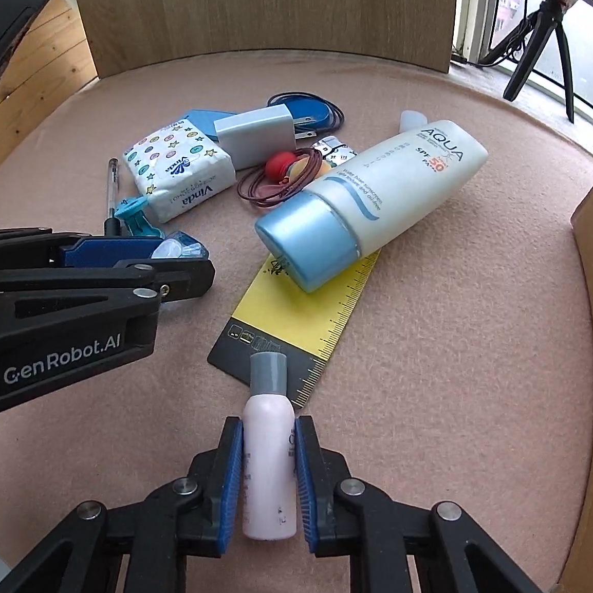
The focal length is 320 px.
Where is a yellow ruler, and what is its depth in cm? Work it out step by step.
Pixel: (276, 315)
Edge pixels: (249, 286), (342, 332)
Apparent size = √((342 - 249)² + (332 - 286)²) = 104 px
Actual size ≈ 4.9 cm
Depth = focal length · actual size / apparent size = 320 · 4.9 / 104 = 15.1 cm
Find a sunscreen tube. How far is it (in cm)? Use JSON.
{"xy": [347, 214], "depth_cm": 12.1}
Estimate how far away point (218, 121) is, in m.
0.16
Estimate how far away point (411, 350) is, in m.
0.13
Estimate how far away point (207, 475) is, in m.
0.09
